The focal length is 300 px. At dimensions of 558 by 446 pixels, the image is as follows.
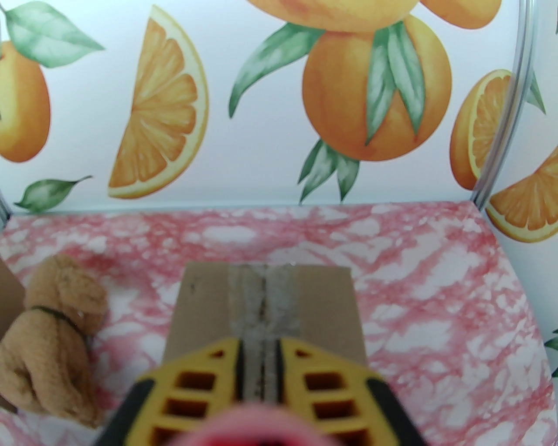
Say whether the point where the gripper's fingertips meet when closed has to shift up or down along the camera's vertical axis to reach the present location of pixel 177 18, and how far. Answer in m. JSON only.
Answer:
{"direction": "up", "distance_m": 0.316}

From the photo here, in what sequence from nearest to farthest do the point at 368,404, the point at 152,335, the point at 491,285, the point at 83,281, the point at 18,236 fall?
the point at 368,404 < the point at 83,281 < the point at 152,335 < the point at 491,285 < the point at 18,236

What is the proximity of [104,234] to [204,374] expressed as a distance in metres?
0.49

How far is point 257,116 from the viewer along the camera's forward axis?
432 mm

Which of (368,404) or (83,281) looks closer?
(368,404)

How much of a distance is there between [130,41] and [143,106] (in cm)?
11.3

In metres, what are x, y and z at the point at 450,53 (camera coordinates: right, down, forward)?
(0.311, -0.257, 0.338)

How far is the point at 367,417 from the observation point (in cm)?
4.4

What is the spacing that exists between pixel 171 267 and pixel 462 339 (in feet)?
1.49

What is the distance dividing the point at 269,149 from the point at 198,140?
0.388ft

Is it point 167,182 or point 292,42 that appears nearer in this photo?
point 292,42

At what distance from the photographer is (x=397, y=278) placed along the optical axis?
1.290 feet

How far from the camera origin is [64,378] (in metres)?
0.20

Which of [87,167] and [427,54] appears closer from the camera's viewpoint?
[427,54]

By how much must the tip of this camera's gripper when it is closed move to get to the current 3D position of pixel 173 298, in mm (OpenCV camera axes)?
(-126, 76, 290)

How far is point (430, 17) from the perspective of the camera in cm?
30.3

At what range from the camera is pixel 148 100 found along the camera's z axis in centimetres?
40.7

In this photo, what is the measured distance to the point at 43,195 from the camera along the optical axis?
0.52m

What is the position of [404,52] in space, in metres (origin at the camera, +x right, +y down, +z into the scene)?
(0.218, -0.241, 0.351)

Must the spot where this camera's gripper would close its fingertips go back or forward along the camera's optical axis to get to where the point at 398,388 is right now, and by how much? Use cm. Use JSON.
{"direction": "forward", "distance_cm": 17.8}

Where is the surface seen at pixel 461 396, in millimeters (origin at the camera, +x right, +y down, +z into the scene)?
(262, 244, 237)

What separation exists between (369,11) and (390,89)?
0.13m

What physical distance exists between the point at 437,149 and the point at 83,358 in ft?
2.16

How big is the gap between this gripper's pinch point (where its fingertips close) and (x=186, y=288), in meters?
0.13

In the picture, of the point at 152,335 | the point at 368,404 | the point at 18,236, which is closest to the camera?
the point at 368,404

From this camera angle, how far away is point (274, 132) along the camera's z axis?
0.45 metres

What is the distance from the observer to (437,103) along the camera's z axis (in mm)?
404
